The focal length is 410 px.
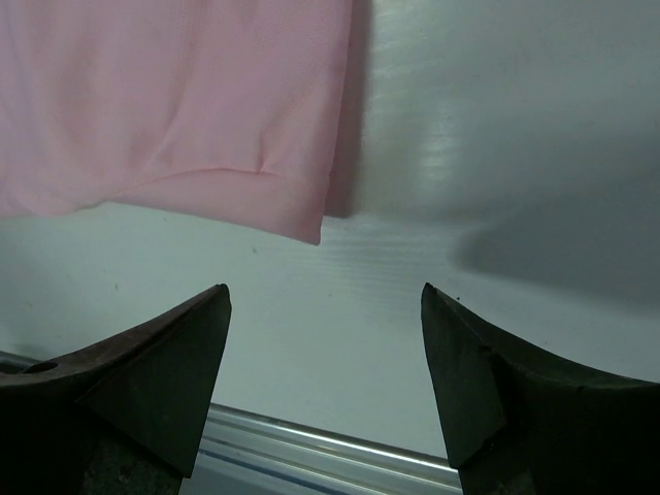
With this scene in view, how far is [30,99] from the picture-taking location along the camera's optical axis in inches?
8.61

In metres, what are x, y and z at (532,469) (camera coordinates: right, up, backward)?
(0.032, -0.037, -0.066)

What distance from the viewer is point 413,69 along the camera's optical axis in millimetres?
130

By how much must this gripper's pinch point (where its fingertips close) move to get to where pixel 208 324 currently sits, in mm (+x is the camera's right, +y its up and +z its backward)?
(-35, -6, 25)

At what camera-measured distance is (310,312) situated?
21.2 cm

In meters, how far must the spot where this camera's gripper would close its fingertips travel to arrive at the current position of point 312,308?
0.062

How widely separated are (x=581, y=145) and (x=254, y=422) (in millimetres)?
278

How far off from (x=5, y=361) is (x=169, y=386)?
0.559 meters

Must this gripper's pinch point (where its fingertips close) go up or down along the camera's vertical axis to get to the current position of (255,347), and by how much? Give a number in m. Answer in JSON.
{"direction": "down", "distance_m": 0.044}

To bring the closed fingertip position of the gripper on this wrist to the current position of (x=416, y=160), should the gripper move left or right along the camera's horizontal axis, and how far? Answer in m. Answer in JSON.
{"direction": "right", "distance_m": 0.033}

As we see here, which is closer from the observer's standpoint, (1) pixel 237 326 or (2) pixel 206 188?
(2) pixel 206 188

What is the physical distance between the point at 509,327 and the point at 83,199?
24.6 cm

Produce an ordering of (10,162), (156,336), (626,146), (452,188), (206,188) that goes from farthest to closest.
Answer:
(10,162)
(206,188)
(452,188)
(626,146)
(156,336)

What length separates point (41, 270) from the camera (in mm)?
330

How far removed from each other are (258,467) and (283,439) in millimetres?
69

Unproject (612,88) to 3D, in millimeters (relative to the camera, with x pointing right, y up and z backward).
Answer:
(75, 43, -110)

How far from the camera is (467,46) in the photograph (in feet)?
0.394

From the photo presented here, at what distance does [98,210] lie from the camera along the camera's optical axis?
0.249 m

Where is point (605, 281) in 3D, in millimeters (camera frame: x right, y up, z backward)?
(92, -12, -138)

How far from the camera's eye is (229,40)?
0.152m

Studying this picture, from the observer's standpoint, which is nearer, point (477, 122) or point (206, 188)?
point (477, 122)

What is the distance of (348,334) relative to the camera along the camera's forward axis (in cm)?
20.8

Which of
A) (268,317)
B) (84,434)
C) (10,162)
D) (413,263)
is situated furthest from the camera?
(10,162)

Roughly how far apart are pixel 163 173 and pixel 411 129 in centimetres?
12.9

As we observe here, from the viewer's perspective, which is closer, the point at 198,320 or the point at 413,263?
the point at 198,320

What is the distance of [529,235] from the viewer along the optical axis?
141mm

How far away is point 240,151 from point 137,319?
19.0 cm
